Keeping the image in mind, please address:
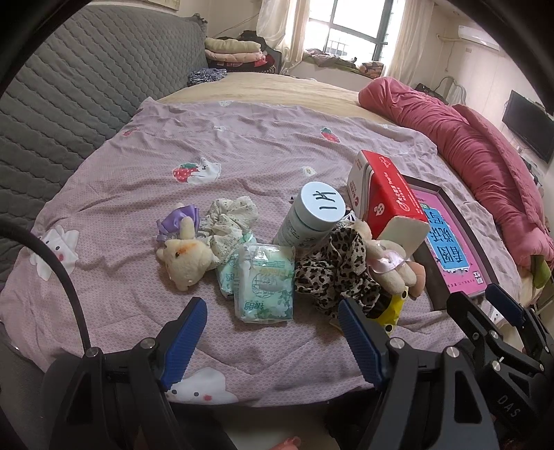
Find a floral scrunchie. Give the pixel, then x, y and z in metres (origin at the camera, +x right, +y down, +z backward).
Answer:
(230, 218), at (-0.051, -0.027, -0.243)

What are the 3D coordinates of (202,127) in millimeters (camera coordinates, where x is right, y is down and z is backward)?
(-189, -300, -481)

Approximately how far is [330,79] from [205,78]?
2.078 metres

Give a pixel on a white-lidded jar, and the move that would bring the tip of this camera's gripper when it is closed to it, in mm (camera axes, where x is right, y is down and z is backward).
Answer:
[311,218], offset (34, -56, -60)

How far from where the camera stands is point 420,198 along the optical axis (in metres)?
0.415

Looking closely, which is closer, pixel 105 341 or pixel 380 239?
pixel 105 341

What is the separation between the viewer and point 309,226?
0.201 meters

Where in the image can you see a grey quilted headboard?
(69, 104)

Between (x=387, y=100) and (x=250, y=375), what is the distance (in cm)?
130.4

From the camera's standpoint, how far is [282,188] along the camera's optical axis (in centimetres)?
34.4

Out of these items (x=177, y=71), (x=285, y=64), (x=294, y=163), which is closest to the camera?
(x=294, y=163)

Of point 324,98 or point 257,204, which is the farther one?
point 324,98

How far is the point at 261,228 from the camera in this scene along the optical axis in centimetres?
29.3

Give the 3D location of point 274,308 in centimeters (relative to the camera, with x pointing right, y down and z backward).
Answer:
(0.0, 6.4, -19.7)

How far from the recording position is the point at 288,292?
204 mm

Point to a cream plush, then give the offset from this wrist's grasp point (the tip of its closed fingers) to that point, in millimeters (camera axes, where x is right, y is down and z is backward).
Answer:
[183,258], offset (-90, -18, -68)

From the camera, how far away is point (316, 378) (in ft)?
0.647

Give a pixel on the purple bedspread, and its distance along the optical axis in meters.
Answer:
(242, 145), 0.448 meters

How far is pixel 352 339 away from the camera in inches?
3.61

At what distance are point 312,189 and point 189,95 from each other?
889 millimetres

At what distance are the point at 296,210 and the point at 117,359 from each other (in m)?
0.186

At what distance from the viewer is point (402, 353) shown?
63 mm

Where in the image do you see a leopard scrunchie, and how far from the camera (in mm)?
(332, 270), 199 mm
